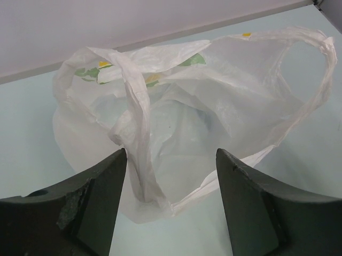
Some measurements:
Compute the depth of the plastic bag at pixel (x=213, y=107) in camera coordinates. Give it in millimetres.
420 millimetres
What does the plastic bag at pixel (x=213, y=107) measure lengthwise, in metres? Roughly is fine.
0.46 metres
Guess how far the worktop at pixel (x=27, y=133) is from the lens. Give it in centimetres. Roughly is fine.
45 centimetres
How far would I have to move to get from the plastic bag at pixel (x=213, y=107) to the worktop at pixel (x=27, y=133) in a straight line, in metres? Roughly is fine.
0.39 metres
